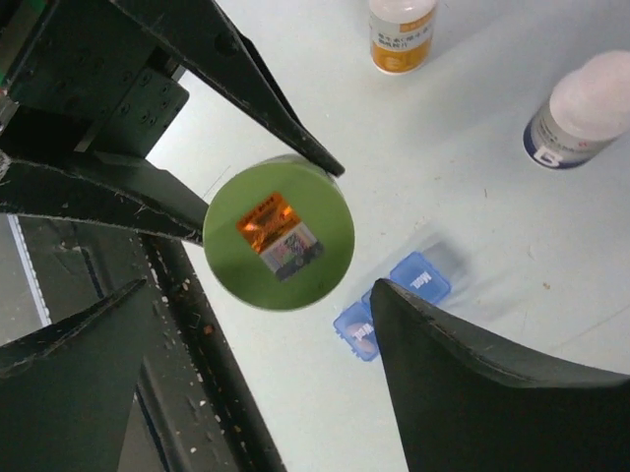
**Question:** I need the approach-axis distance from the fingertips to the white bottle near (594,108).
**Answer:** Around 5.3 inches forward.

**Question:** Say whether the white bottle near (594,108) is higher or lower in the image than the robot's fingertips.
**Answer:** The white bottle near (594,108) is higher in the image.

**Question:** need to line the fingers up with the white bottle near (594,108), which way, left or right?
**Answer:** Right, that's it.

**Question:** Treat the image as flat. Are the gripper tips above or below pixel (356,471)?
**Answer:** In the image, the gripper tips are above pixel (356,471).

